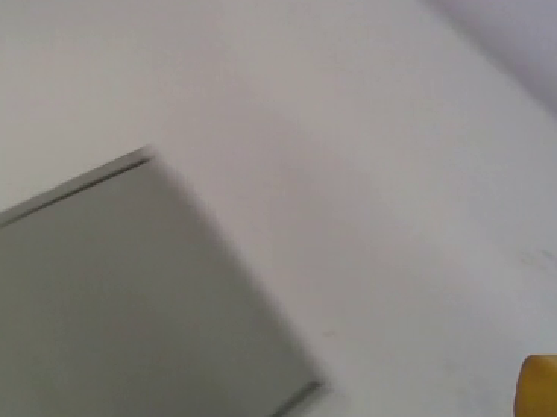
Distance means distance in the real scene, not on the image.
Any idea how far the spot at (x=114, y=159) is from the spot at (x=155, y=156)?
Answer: ~2.6cm
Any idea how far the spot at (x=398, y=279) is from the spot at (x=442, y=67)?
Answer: ~21.8cm
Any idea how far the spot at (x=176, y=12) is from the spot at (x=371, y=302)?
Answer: ~24.8cm
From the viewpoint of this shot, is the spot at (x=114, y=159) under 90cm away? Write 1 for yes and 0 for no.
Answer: 1
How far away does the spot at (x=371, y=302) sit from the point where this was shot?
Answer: ~37.2cm
